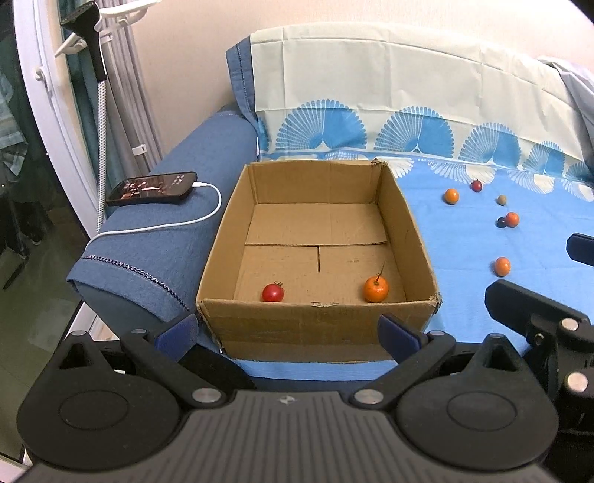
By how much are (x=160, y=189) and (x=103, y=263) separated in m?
0.160

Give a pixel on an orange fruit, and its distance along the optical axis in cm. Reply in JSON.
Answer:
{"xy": [376, 289], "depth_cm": 37.3}

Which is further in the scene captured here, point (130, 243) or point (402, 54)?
point (402, 54)

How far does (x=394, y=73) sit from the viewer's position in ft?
2.079

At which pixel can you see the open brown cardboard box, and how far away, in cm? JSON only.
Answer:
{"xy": [319, 316], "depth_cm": 29.0}

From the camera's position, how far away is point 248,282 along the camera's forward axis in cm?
44.0

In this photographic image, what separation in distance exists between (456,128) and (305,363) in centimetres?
79.5

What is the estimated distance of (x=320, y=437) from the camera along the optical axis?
4.7cm

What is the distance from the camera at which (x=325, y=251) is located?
48.2 centimetres

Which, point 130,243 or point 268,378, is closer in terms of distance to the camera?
point 130,243

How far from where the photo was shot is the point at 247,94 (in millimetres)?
716

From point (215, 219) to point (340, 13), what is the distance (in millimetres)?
794

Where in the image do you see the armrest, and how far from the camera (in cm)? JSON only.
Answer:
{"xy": [164, 245], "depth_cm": 34.3}

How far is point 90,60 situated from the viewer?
0.488 metres

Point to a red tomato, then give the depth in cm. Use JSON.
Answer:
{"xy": [273, 292], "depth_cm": 39.0}

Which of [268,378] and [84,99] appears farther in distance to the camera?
[84,99]

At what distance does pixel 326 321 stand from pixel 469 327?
256mm

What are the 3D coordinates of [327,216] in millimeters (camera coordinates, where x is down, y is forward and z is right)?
(-62, 546, 76)

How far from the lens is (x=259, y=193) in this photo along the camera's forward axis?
0.575m

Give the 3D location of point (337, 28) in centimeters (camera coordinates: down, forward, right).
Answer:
(-61.9, 58.8, 13.4)

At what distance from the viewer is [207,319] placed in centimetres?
31.2
